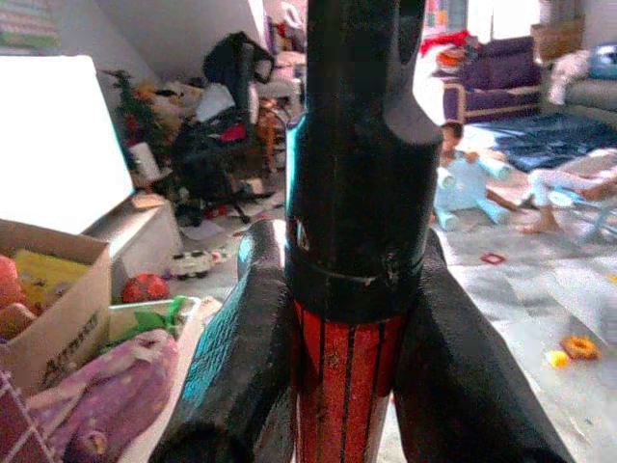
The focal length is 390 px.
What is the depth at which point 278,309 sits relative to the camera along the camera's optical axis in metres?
0.066

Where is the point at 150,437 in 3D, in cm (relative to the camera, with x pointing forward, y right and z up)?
(62.1, -25.5, -33.1)

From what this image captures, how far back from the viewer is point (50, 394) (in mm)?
609

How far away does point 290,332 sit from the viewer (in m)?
0.064

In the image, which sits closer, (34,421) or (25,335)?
(34,421)

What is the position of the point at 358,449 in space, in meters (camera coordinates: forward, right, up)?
(0.085, 0.010, -0.048)

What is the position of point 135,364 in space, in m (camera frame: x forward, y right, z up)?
(0.640, -0.288, -0.221)

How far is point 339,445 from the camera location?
8.2 cm

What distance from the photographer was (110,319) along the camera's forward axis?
0.918m

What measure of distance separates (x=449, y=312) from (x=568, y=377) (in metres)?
1.263

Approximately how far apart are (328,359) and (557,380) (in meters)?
1.251

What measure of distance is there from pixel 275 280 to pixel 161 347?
665mm

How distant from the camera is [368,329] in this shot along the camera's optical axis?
0.064 m

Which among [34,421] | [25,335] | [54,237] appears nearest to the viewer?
[34,421]

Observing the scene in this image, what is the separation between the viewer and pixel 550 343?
117.6 centimetres

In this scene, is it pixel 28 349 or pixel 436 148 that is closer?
pixel 436 148

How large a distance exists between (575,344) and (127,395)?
46.45 inches

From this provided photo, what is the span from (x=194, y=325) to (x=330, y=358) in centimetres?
87.2

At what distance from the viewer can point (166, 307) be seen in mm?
908

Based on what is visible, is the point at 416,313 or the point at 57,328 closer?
the point at 416,313

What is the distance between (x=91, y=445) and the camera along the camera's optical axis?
21.47 inches

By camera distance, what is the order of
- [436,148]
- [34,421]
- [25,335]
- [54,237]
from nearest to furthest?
[436,148] < [34,421] < [25,335] < [54,237]

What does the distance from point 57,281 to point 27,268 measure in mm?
78
